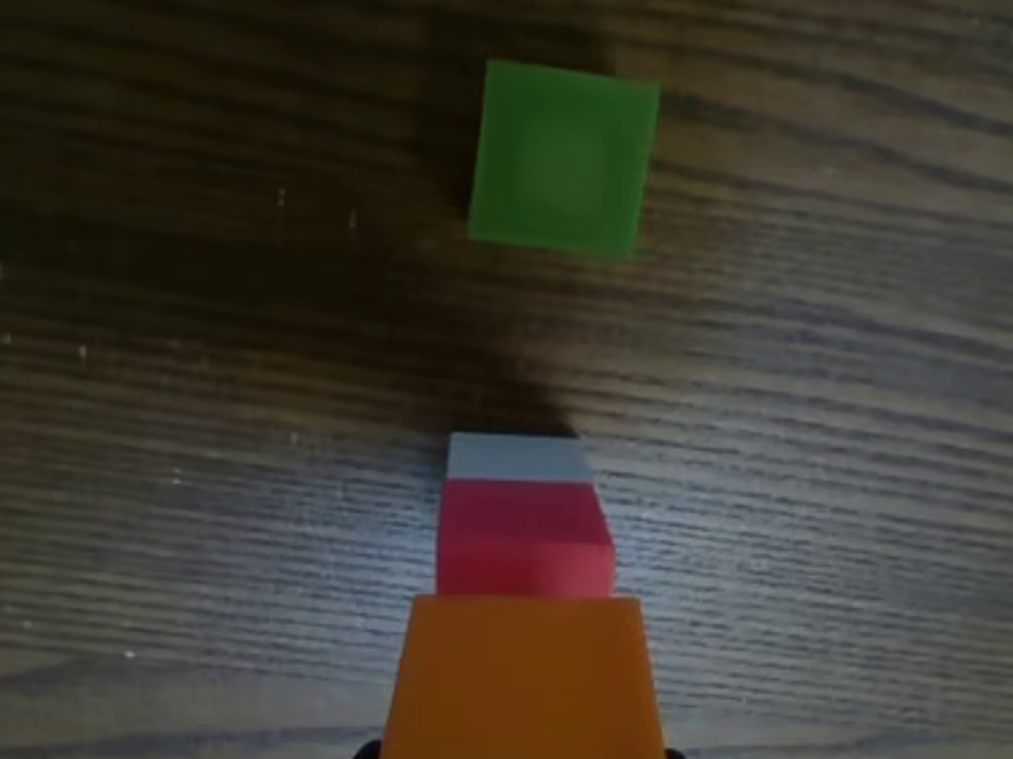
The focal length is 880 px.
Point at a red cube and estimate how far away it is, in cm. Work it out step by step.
Location: (528, 552)
Endpoints: (439, 536), (612, 540)
Apparent size = sqrt((612 - 439)^2 + (540 - 536)^2) = 173 px
True size ≈ 2.5 cm
Distance from the camera = focal length * true size / apparent size = 880 * 2.5 / 173 = 12.7 cm
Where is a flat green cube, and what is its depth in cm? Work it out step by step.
Location: (565, 155)
Endpoints: (550, 248), (575, 71)
Apparent size = sqrt((575 - 550)^2 + (248 - 71)^2) = 179 px
True size ≈ 2.5 cm
Distance from the camera = focal length * true size / apparent size = 880 * 2.5 / 179 = 12.3 cm
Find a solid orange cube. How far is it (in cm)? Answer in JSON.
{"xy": [522, 719], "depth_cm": 8.5}
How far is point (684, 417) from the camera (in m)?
0.17
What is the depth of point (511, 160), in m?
0.13
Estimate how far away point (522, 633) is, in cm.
9.7
